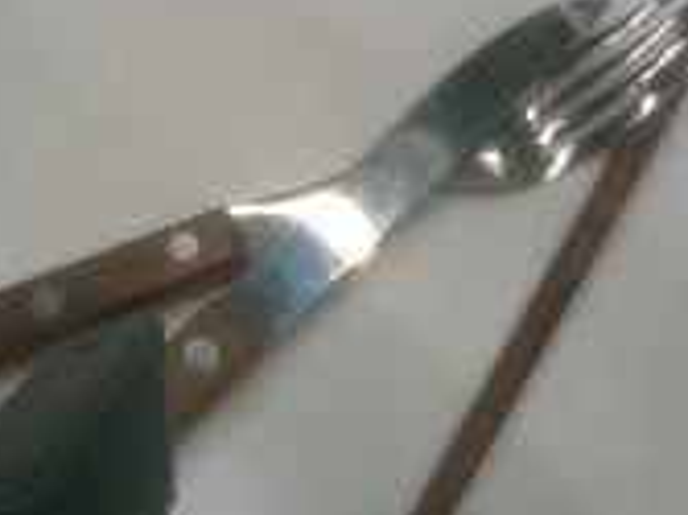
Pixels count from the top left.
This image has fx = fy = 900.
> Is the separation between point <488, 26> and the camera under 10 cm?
no
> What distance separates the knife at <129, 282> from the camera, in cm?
16.7
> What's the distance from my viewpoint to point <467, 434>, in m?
0.166
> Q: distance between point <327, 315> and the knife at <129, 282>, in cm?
3.8
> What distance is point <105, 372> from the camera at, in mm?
86
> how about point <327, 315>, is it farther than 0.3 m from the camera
no
